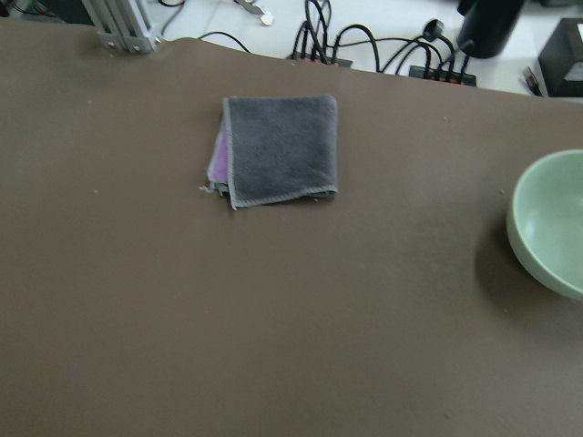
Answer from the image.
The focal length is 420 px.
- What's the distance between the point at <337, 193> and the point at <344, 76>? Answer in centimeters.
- Straight line: 15.3 cm.
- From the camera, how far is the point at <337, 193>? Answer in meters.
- 0.414 m, roughly.
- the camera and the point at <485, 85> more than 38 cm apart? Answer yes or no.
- yes
